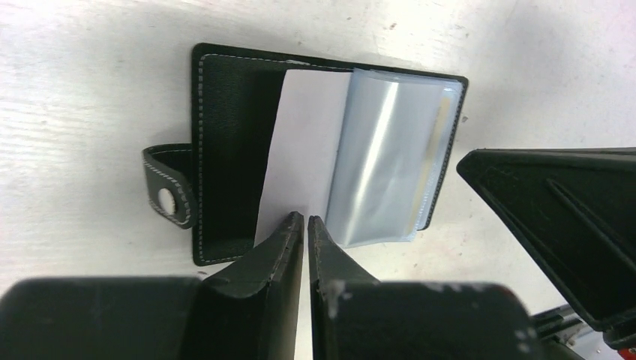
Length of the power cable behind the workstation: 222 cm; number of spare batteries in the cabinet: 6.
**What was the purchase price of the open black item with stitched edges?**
The purchase price cannot be determined from the photo.

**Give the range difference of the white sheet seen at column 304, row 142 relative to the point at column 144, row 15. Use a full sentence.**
Subtracting the depth of the point at column 144, row 15 from that of the white sheet seen at column 304, row 142 gives 1.7 inches.

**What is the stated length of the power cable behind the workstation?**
The stated length of the power cable is 222 cm.

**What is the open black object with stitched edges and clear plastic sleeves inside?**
A card holder

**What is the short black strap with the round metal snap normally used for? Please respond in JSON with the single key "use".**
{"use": "fastening the item closed"}

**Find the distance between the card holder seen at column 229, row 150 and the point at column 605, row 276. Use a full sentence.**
A string stretched from the card holder seen at column 229, row 150 to the point at column 605, row 276 would measure 6.2 inches.

